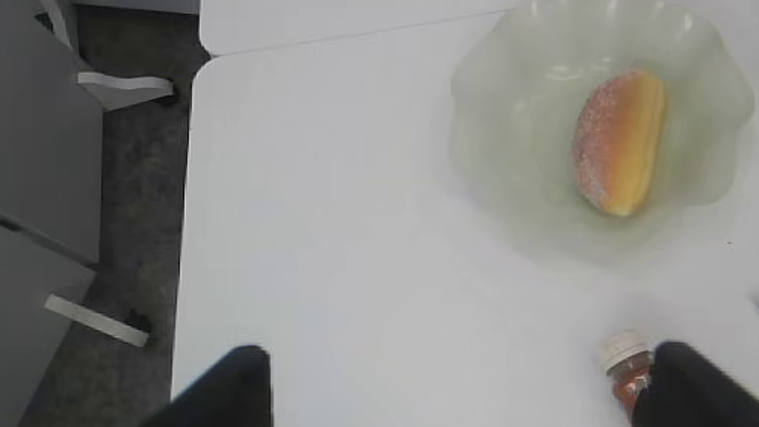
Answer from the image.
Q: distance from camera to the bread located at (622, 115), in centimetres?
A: about 53.2 cm
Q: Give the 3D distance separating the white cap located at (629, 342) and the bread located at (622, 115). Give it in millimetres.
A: about 159 mm
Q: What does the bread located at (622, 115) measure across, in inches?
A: about 2.3 in
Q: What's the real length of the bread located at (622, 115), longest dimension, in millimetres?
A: about 108 mm
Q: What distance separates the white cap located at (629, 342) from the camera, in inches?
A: about 19.4 in
